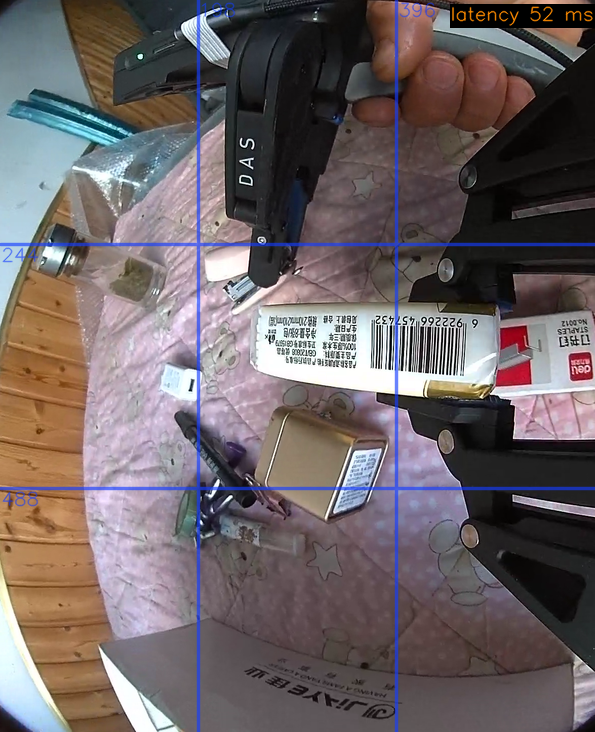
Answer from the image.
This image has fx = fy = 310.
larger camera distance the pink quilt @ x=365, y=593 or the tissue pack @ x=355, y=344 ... The pink quilt.
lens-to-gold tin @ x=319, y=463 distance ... 5.6 in.
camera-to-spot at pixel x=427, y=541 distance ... 5.5 in.
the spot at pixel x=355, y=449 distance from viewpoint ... 5.4 in.
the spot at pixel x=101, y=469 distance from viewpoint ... 16.6 in.
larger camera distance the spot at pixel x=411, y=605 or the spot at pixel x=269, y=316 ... The spot at pixel x=411, y=605.
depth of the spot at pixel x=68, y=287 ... 21.5 in.
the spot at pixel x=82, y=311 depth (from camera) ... 22.1 in.
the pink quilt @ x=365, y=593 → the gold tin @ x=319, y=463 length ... 3.8 in.
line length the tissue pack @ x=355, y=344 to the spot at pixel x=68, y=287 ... 28.5 in.
